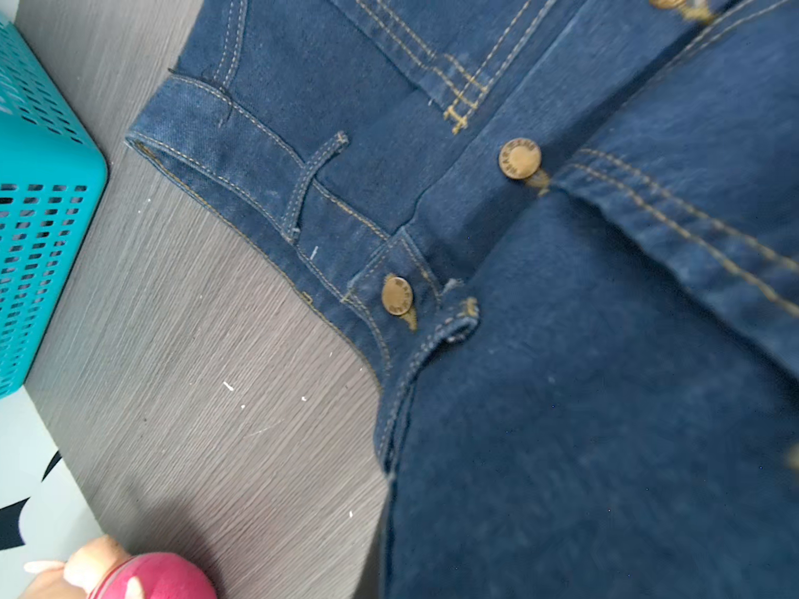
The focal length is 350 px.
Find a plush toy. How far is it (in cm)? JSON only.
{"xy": [110, 588], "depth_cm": 24.1}
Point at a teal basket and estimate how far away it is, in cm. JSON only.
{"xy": [2, 160], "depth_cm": 21.4}
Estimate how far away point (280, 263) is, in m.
0.207
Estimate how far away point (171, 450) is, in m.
0.285
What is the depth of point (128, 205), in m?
0.276
